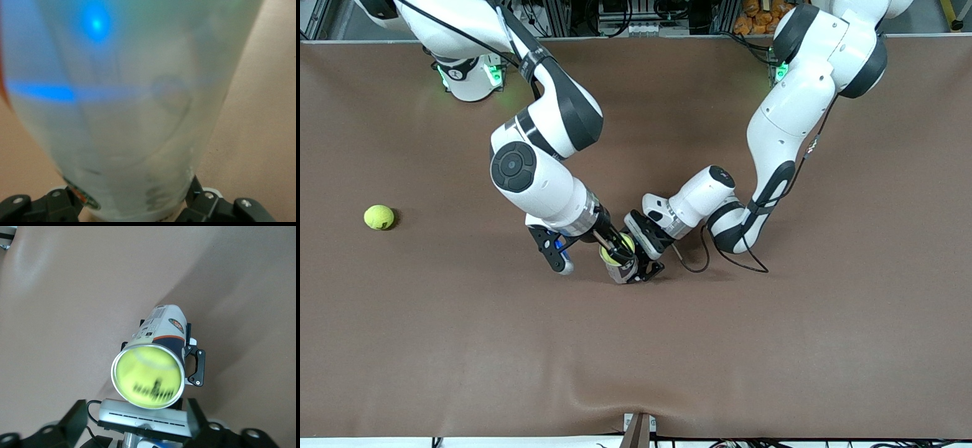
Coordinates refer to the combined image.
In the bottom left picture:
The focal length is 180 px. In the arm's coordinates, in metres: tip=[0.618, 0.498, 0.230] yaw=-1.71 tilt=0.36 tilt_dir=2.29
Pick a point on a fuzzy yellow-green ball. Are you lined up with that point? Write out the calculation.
Fuzzy yellow-green ball: pixel (148, 376)
Where the gripper would land: (145, 383)
Gap right in the image ≈ 0.003 m
Gap up in the image ≈ 0.007 m
Image right, in the arm's axes = (cos(yaw), sin(yaw)) = (cos(-1.71), sin(-1.71)) = (-0.139, -0.990)
Image up, in the arm's axes = (-sin(yaw), cos(yaw)) = (0.990, -0.139)
Move = gap right × image right + gap up × image up = 0.003 × (-0.139, -0.990) + 0.007 × (0.990, -0.139) = (0.007, -0.004) m
Goal = tip + move = (0.618, 0.498) + (0.007, -0.004) = (0.625, 0.494) m
Length of the move = √(0.007² + (-0.004)²) = 0.008 m
Lined up (within 0.02 m)? 0.008 < 0.02, so yes
